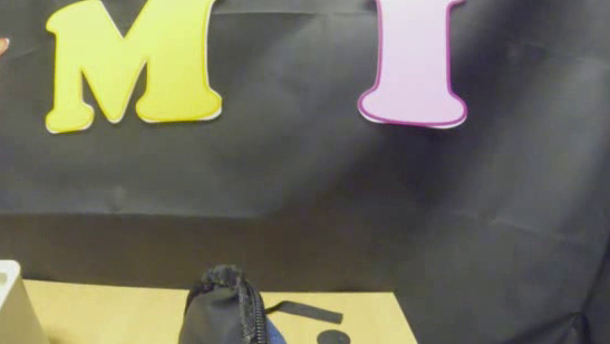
What distance is the spot at pixel [90, 69] from the camera at (metres)? Use a full sentence.
The scene depth at the spot at pixel [90, 69] is 0.573m.
What distance is the spot at pixel [532, 87] from the camera at (metres)? Use a full sentence.
The scene depth at the spot at pixel [532, 87] is 0.529m.
What distance is the spot at pixel [258, 271] from the camera at (metres)? Use a full sentence.
The scene depth at the spot at pixel [258, 271] is 0.653m.
What distance is the spot at pixel [291, 40] from the camera at (metres)? Use a full sentence.
The scene depth at the spot at pixel [291, 40] is 0.546m.
What distance is the spot at pixel [551, 251] from the camera at (metres)? Use a full sentence.
The scene depth at the spot at pixel [551, 251] is 0.568m.
What distance is the spot at pixel [99, 298] from the camera at (metres)? Use a full sentence.
The scene depth at the spot at pixel [99, 298] is 0.623m.
What's the depth of the spot at pixel [354, 295] in this frame (metres)? Use a full sentence.
From the viewpoint of this photo, the spot at pixel [354, 295] is 0.671m away.
